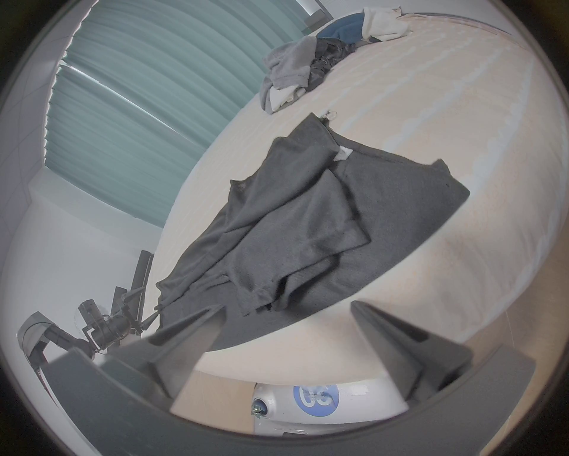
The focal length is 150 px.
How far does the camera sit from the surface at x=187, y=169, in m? 1.53 meters
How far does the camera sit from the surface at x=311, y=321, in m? 0.10 meters
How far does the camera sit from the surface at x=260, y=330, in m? 0.13 meters
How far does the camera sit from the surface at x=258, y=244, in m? 0.16 meters
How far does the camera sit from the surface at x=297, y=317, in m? 0.11 meters
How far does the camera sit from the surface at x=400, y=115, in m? 0.12 meters
